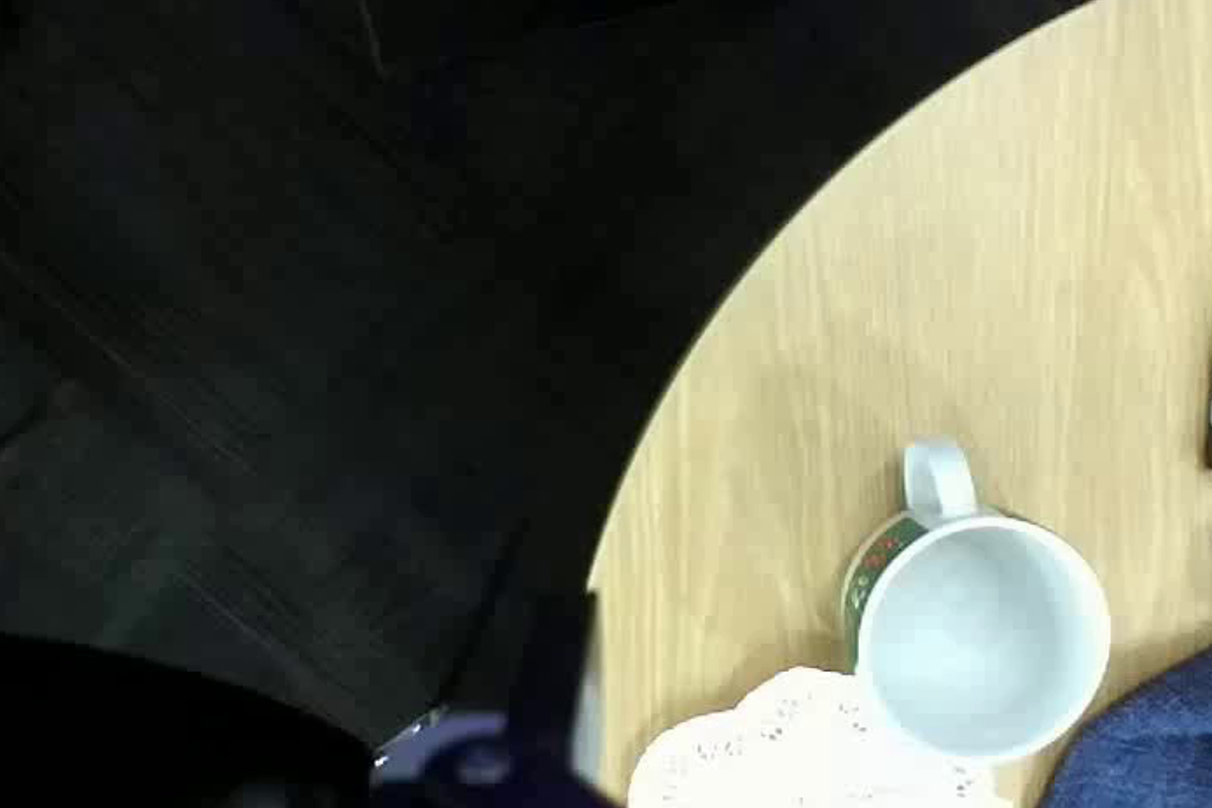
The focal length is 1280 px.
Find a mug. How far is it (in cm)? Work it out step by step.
Position in the image: (975, 609)
Opposite edges: (881, 709), (1041, 529)
Span in the image = √((1041 − 881)² + (709 − 529)²) = 241 px
Physical span ≈ 11.7 cm
Depth = focal length × physical span ÷ span in the image = 1280 × 11.7 ÷ 241 = 62.1 cm
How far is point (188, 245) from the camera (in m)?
1.336
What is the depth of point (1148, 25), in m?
0.633
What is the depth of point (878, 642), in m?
0.663
